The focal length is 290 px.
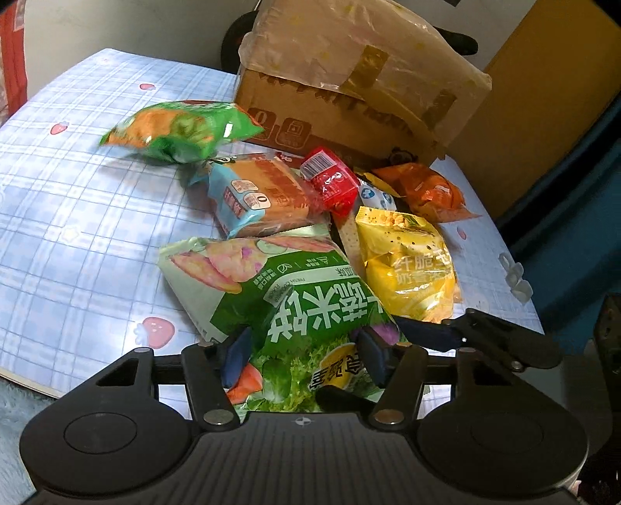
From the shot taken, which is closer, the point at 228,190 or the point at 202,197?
the point at 228,190

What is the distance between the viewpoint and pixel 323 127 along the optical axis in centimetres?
31.9

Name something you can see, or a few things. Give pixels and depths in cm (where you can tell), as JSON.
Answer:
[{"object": "taped brown cardboard box", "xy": [349, 89], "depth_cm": 27.6}, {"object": "glossy yellow chip bag", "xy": [408, 263]}]

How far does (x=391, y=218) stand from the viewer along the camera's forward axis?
257 millimetres

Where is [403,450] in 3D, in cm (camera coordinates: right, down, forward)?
(2.0, 3.9, 4.7)

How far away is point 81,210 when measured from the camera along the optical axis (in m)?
0.209

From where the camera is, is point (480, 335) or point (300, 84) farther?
point (300, 84)

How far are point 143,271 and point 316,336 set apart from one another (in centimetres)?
15.9

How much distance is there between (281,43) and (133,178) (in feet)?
0.669

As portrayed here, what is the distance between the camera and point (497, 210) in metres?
0.711

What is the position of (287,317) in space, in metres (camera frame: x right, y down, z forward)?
(-0.009, 0.027, 0.133)

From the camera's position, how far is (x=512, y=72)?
1.530 ft

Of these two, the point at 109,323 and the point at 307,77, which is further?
the point at 307,77

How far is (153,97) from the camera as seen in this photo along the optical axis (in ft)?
1.175

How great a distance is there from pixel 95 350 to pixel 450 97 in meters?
0.438

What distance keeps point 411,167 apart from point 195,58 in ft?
4.478

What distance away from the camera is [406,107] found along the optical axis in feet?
0.971

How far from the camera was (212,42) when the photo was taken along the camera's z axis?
1.112 metres
